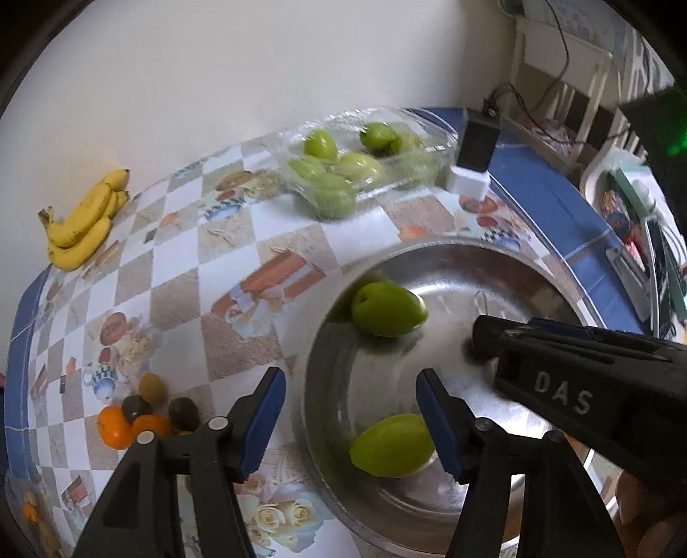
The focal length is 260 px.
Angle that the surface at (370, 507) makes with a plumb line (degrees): 29
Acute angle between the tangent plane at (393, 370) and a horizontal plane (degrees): 2
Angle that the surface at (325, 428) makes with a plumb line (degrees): 34
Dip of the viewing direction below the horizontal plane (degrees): 57
